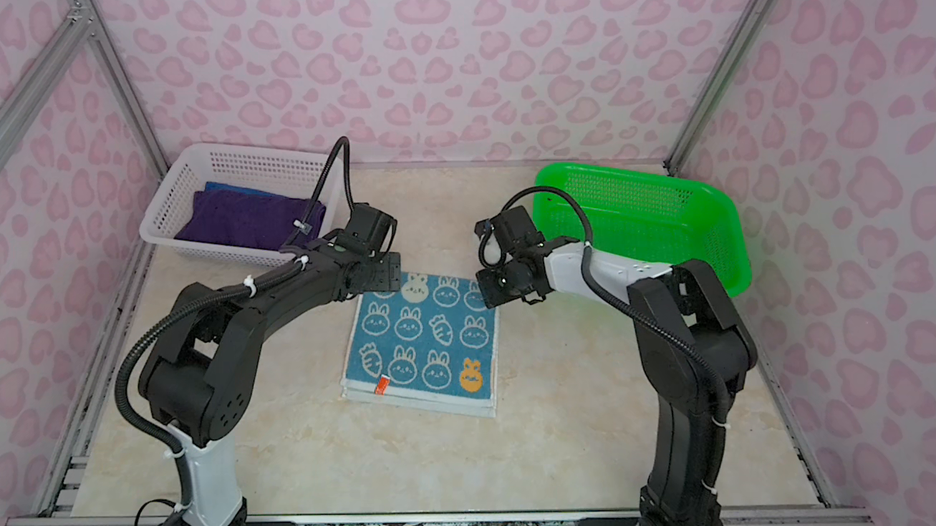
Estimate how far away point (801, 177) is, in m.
0.909
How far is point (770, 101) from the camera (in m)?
0.971
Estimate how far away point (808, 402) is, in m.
0.888
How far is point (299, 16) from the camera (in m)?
0.990
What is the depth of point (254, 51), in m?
1.041
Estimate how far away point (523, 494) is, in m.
0.802
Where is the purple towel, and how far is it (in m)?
(219, 217), 1.084 m
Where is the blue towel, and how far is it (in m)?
(210, 185), 1.168 m
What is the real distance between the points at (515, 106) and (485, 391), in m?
0.597
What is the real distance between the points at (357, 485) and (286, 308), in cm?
39.0
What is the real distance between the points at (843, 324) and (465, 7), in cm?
80.0
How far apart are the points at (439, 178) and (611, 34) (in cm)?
45.1
